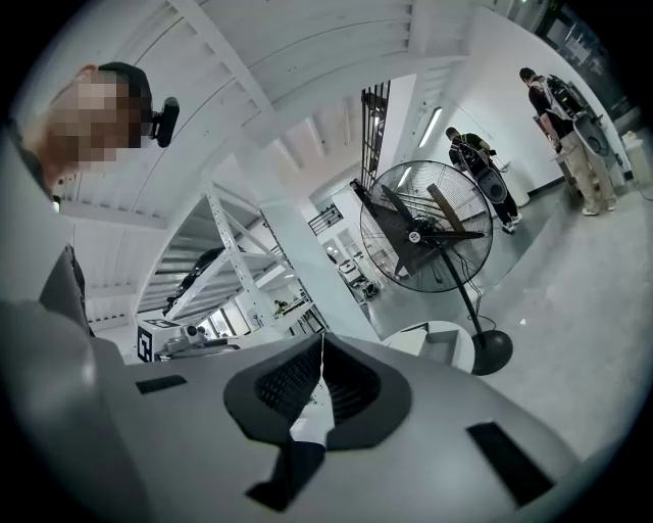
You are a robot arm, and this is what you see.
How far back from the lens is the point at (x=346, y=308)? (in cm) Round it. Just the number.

102

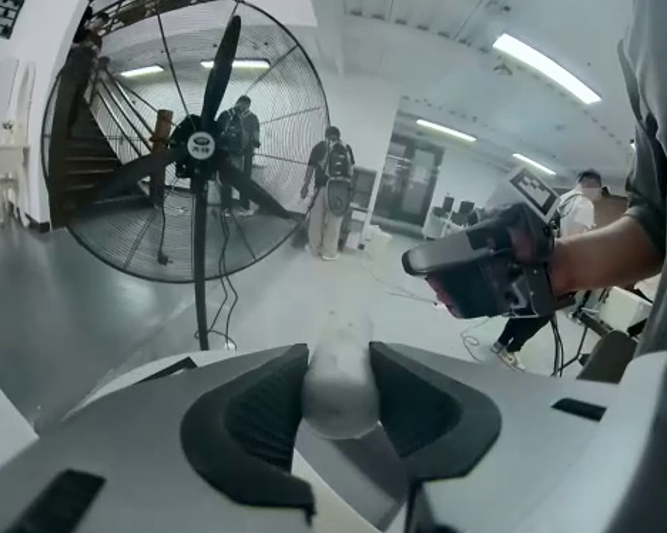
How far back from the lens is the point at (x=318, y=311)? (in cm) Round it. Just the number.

172

